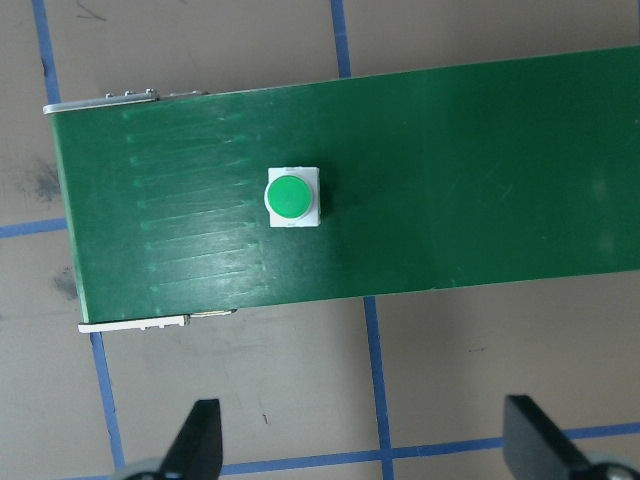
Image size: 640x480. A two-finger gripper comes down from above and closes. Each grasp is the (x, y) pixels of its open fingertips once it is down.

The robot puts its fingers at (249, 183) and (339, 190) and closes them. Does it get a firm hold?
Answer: Yes

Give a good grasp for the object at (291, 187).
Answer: [[253, 196], [335, 196]]

